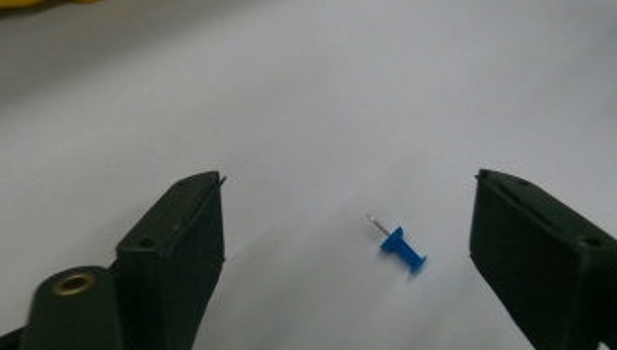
Judging from the image, how far is the point at x=125, y=207 from the small blue push pin near x=404, y=248 (mm)?
88 mm

Taking depth into account, what's the distance between the point at x=303, y=142 and the point at x=21, y=267 (mm)?
95 mm

Can you tell how far the point at x=608, y=241 is from the camera (mm)?
66 mm

